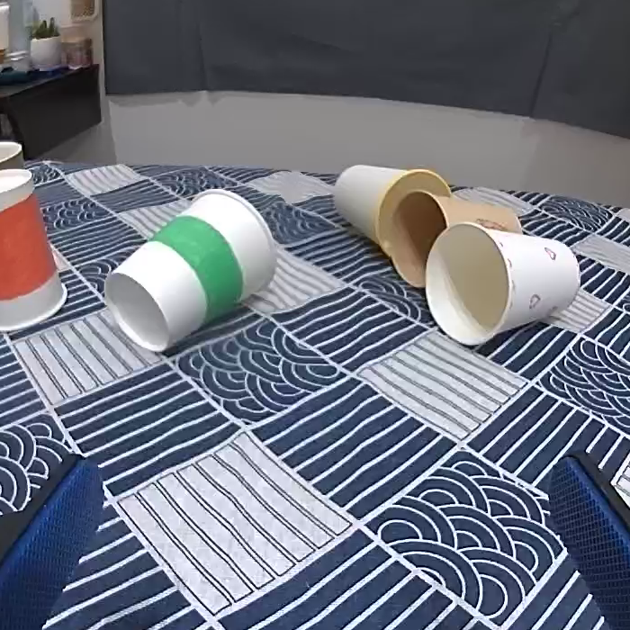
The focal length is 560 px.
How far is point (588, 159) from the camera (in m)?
1.068
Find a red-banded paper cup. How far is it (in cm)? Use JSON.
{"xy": [13, 283], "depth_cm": 31.3}
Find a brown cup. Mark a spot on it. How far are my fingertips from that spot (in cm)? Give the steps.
Where the fingertips would meet: pixel (322, 456), depth: about 12.9 cm
Brown cup: pixel (418, 221), depth: about 41.2 cm
Ahead = object depth - fingertip depth = 41.2 - 12.9 = 28.3 cm
Right of the fingertips: about 7.5 cm
Down from the fingertips: about -9.8 cm
Distance = sqrt(ahead^2 + right^2 + down^2) = sqrt(28.3^2 + 7.5^2 + (-9.8)^2) = 30.9 cm
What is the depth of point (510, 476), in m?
0.245
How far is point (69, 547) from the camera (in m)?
0.093
